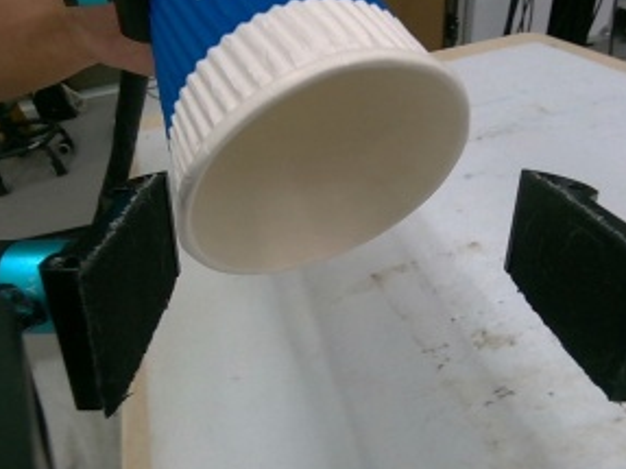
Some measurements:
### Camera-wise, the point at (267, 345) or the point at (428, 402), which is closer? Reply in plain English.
Of the two, the point at (267, 345) and the point at (428, 402), the one nearest the camera is the point at (428, 402).

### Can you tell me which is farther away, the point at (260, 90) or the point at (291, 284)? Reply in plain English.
Comparing the point at (291, 284) and the point at (260, 90), the more distant object is the point at (291, 284).

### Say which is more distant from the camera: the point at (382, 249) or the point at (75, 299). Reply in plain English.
Of the pair the point at (382, 249) and the point at (75, 299), the one farther out is the point at (382, 249).

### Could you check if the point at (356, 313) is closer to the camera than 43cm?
Yes

